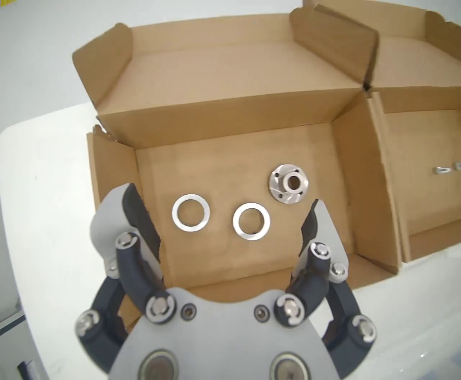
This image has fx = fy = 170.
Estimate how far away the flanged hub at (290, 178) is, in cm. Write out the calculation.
True size ≈ 5.5 cm
Endpoints: (280, 202), (296, 166)
Size in the image = sqrt((296 - 280)^2 + (202 - 166)^2) = 39 px
Depth = focal length * true size / size in the image = 170 * 5.5 / 39 = 24.0 cm
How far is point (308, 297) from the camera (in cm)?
6.5
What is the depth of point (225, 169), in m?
0.244
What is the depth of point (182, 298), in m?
0.061
